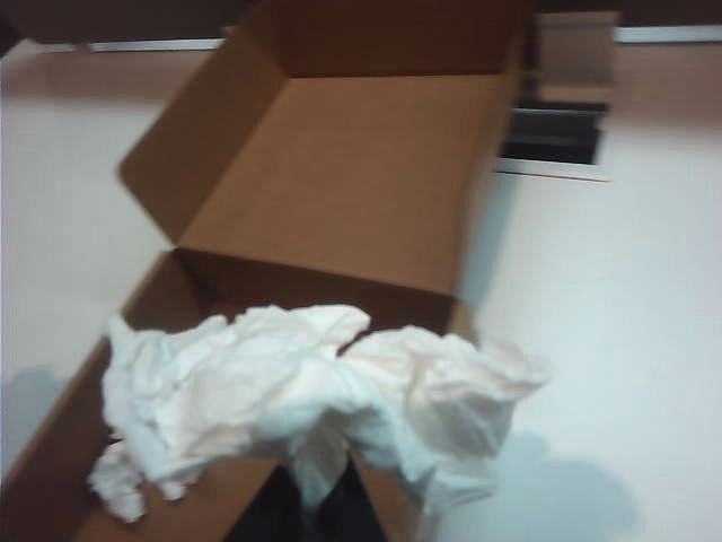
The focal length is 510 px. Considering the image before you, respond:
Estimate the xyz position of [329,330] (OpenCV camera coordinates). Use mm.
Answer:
(-8, 13, 110)

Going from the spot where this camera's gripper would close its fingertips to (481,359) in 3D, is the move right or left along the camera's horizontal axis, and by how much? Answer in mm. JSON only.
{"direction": "right", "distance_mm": 30}

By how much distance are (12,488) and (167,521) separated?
8.1 cm

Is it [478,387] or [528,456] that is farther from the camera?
[528,456]

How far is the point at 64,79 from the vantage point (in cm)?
70.0

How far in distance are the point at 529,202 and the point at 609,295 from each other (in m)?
0.09

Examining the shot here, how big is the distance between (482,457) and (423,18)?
327mm

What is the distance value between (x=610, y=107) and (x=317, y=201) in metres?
0.23

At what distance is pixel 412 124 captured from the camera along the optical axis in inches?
13.50

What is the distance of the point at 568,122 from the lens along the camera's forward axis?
0.39 meters

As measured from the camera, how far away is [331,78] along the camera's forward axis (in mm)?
406

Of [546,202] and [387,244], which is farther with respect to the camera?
[546,202]

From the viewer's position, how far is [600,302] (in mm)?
297

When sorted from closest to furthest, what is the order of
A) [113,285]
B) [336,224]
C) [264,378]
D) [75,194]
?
1. [264,378]
2. [336,224]
3. [113,285]
4. [75,194]

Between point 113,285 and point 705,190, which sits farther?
point 113,285

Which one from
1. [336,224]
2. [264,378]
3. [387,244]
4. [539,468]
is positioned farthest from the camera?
[336,224]

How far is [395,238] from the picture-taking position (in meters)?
0.29

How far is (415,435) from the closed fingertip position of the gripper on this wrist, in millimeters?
19

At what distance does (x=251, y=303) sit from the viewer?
0.36 metres

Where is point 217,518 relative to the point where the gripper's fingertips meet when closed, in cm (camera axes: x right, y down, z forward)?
(-7.4, 10.0, 18.8)

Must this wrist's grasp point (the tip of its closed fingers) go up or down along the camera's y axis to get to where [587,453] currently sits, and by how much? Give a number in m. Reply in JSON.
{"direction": "down", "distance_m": 0.053}

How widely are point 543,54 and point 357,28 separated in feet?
0.49

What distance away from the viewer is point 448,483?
99 millimetres

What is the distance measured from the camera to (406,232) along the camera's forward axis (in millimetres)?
289

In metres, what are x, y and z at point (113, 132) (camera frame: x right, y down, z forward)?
(-0.283, -0.152, 0.575)

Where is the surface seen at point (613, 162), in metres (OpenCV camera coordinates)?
(0.168, -0.073, 0.353)

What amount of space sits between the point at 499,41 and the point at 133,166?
0.806ft
